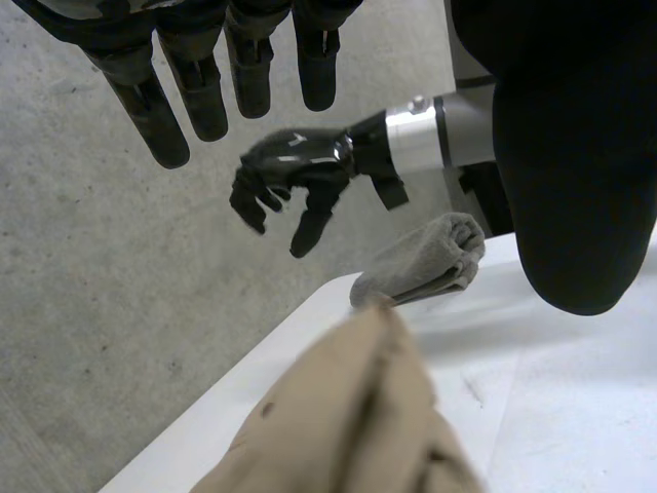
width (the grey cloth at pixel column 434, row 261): 97 mm
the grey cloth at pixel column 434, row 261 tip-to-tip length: 242 mm
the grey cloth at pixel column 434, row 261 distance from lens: 591 mm
